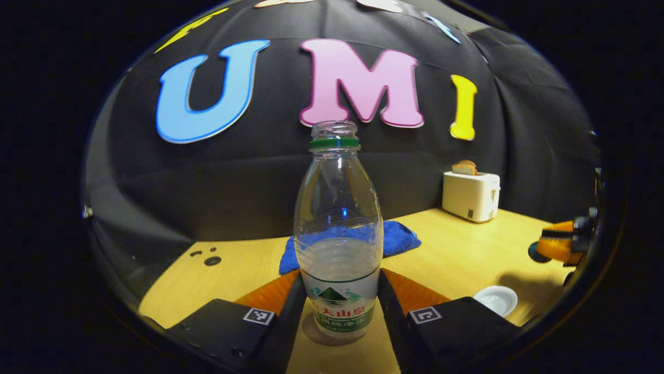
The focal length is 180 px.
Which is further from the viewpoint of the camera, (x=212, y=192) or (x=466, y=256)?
(x=212, y=192)

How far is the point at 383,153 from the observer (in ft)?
1.47

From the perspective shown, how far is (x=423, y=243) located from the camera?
349mm

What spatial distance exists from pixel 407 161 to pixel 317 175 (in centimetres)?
44.4

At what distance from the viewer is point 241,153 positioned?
362mm

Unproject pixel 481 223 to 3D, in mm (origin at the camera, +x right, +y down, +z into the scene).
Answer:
(440, 120, 367)

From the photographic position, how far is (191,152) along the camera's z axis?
13.11 inches

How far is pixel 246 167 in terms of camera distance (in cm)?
38.0

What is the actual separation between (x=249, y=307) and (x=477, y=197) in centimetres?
56.1

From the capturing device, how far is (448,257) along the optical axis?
0.27 metres

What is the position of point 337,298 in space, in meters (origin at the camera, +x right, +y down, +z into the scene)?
(0.003, 0.081, 0.091)

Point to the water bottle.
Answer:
(338, 231)

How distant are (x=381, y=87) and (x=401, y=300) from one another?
492 mm

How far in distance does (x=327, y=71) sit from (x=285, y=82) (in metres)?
0.11

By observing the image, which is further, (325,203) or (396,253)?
(396,253)

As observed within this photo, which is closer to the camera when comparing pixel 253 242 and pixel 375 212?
pixel 375 212

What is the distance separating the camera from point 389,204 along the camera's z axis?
0.50 m

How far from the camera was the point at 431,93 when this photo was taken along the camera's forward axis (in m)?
0.42
